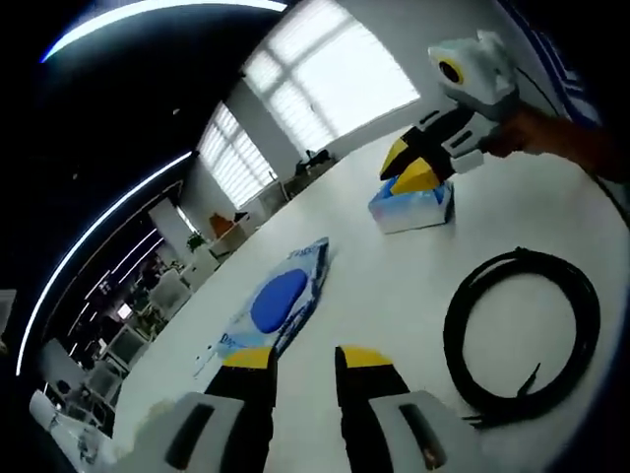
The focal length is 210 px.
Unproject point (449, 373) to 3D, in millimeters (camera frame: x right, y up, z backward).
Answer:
(90, -80, -96)

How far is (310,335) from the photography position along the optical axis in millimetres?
214

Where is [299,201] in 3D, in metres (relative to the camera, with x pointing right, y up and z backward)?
(-0.053, 0.233, -0.970)

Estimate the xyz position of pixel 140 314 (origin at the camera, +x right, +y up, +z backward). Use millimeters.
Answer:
(-2446, -918, -2138)

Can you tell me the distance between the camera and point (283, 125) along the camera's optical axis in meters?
2.638

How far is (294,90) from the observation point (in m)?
2.159

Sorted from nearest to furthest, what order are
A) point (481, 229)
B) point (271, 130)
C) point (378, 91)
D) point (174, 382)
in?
point (481, 229) → point (174, 382) → point (378, 91) → point (271, 130)

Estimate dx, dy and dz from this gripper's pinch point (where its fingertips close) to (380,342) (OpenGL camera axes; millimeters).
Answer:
(61, -26, -32)

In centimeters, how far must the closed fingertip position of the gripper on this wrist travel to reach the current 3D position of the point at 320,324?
10.2

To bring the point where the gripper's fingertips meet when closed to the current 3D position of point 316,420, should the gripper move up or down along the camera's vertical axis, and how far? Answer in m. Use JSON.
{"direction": "down", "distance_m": 0.082}

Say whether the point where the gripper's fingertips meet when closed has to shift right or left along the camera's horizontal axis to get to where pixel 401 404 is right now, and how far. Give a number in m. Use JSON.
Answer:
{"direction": "right", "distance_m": 0.033}

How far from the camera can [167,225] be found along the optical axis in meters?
4.416

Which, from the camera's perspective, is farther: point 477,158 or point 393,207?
point 393,207

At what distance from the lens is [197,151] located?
160.46 inches

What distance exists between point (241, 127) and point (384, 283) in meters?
3.778

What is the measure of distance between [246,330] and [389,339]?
0.197 meters

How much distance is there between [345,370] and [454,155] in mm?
177

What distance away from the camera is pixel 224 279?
2.127 feet

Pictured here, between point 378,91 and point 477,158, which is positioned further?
point 378,91

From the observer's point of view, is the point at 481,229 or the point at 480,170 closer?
the point at 481,229

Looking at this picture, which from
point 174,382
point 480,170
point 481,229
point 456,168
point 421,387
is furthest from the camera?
point 174,382

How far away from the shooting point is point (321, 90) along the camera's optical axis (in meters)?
1.995

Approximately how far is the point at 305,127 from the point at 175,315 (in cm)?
267.5

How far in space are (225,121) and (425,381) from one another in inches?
166.12

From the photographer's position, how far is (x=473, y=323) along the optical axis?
109mm

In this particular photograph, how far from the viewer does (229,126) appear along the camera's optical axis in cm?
313.8

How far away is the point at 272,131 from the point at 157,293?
9.394ft
